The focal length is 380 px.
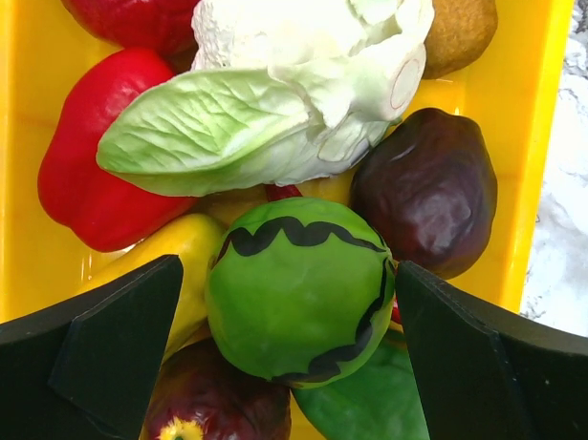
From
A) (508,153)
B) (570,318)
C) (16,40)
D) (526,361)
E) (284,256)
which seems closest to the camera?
(526,361)

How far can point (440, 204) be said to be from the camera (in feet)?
0.53

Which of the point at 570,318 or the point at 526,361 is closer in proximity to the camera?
the point at 526,361

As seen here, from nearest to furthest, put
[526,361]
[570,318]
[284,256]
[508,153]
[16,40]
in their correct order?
[526,361] → [284,256] → [16,40] → [508,153] → [570,318]

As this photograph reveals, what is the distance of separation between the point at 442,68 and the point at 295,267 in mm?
140

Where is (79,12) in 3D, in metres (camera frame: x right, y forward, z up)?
(-0.089, 0.157, 0.086)

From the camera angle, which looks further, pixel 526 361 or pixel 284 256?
pixel 284 256

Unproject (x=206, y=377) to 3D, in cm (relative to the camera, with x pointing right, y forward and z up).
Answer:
(-3.8, 16.1, -6.8)

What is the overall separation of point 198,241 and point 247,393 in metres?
0.07

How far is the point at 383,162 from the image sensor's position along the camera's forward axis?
0.578 feet

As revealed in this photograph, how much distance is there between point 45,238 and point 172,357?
85mm

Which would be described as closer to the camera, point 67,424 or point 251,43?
point 67,424

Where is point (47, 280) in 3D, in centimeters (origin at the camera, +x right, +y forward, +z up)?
(-12.3, 18.7, -3.0)

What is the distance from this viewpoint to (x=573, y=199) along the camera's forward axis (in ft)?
0.81

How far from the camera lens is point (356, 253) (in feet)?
0.43

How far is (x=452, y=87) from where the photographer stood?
0.22 m

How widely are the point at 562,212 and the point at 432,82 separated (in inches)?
4.99

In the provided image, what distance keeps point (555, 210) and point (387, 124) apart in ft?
0.49

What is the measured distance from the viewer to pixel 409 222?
6.40 inches

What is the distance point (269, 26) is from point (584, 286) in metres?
0.27

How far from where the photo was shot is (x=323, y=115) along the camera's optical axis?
0.445 ft

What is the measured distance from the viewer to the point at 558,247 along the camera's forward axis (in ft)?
0.81

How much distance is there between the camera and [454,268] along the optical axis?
17.2cm
